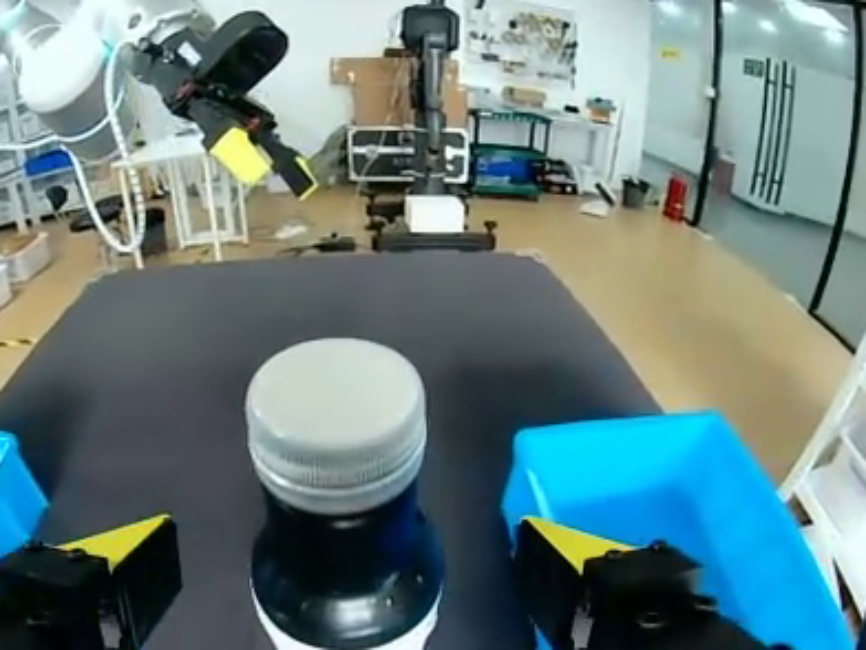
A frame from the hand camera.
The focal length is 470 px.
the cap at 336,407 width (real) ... 3.7 centimeters.
